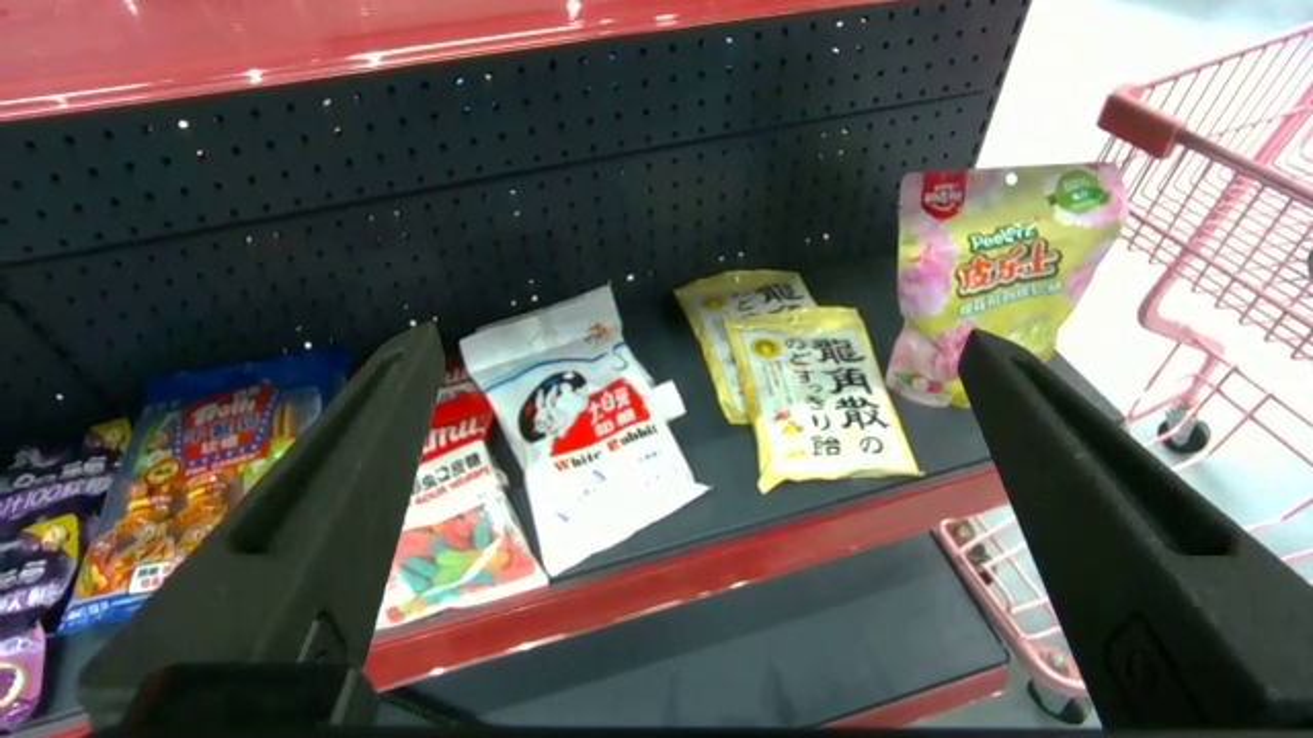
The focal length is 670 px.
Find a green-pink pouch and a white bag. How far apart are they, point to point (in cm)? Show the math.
Green-pink pouch: pixel (1006, 277), depth ~ 52.8 cm
White bag: pixel (585, 421), depth ~ 54.5 cm
Gap in the image plane ~ 35.4 cm
Depth gap = 54.5 - 52.8 = 1.7 cm
Total distance = sqrt(gap in the image plane**2 + depth gap**2) = sqrt(35.4**2 + 1.7**2) = 35.4 cm
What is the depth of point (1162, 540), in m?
0.08
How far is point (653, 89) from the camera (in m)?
0.56
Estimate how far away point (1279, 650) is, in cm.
6.7
